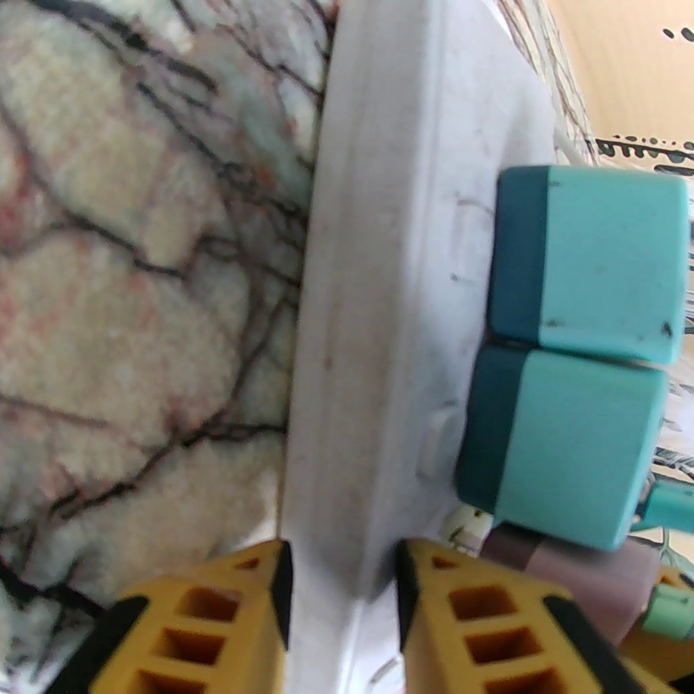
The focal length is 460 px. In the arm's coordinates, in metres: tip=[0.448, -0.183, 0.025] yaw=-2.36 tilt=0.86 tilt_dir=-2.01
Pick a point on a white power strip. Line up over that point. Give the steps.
White power strip: at (435, 102)
Going straight down, the gripper lands at: (323, 542)
Error right in the picture: about 0.012 m
Error up in the picture: about 0.089 m
Picture right, in the arm's axes = (cos(yaw), sin(yaw)) = (cos(-2.36), sin(-2.36)) = (-0.710, -0.704)
Picture up, in the arm's axes = (-sin(yaw), cos(yaw)) = (0.704, -0.710)
Move = error right * picture right + error up * picture up = 0.012 * (-0.710, -0.704) + 0.089 * (0.704, -0.710) = (0.054, -0.072) m
New position = tip + move = (0.448, -0.183) + (0.054, -0.072) = (0.502, -0.255) m
Length of the move = sqrt(0.054^2 + (-0.072)^2) = 0.090 m
Lined up to begin with (within 0.02 m)? 0.090 >= 0.02, so no
